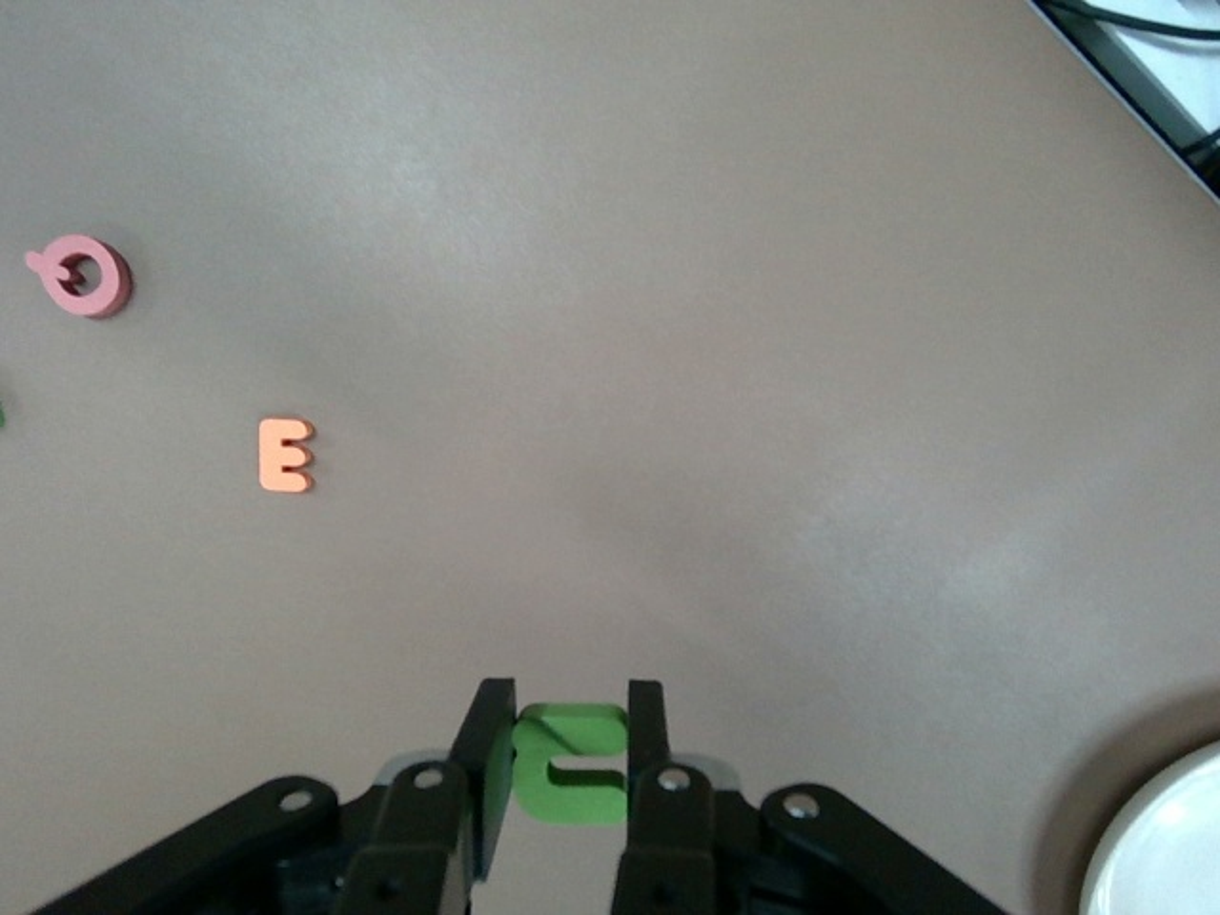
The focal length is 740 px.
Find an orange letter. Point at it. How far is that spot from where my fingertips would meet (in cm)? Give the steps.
Where the fingertips would meet: at (569, 744), depth: about 16.4 cm
Orange letter: at (281, 458), depth: about 32.2 cm
Forward = object depth - fingertip depth = 32.2 - 16.4 = 15.8 cm
Right of the fingertips: about -13.6 cm
Down from the fingertips: about -6.5 cm
Straight-line distance = sqrt(forward^2 + right^2 + down^2) = sqrt(15.8^2 + (-13.6)^2 + (-6.5)^2) = 21.8 cm
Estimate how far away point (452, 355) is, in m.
0.324
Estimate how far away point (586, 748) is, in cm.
14.6
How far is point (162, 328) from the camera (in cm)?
31.9
